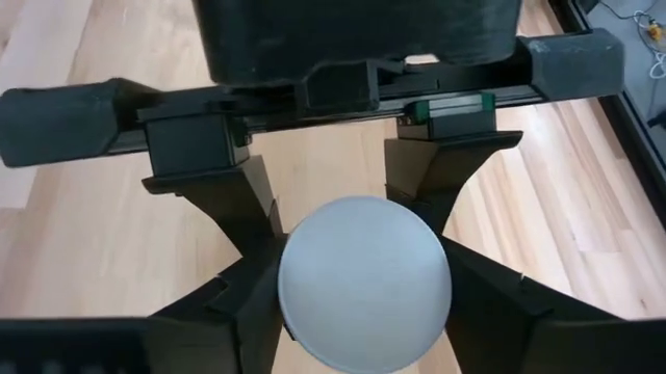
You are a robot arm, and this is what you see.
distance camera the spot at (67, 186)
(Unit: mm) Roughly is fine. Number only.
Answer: 226
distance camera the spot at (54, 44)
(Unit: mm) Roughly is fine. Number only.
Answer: 270
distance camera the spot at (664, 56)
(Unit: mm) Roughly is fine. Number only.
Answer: 2156
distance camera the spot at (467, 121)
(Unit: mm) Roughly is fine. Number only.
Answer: 108
